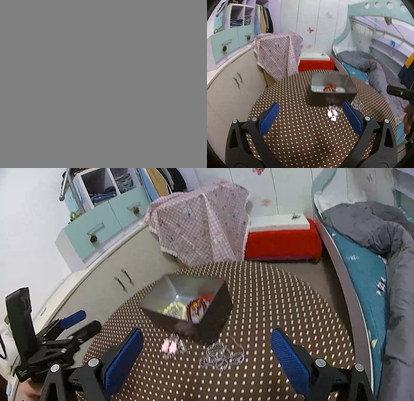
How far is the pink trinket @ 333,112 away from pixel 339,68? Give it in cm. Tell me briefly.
Roughly 122.3 centimetres.
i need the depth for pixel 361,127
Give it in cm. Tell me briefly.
Approximately 5.6 centimetres.
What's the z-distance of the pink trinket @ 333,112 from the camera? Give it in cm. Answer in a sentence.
The camera is 21.7 centimetres from the pink trinket @ 333,112.
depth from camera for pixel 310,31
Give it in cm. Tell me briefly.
Approximately 136.5 centimetres.
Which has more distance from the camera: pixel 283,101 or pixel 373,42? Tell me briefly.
pixel 373,42
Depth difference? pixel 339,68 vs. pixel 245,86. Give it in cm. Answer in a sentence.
Pixel 339,68 is 72.0 centimetres farther back.
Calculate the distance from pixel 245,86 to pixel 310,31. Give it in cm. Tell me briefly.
Roughly 143.5 centimetres.
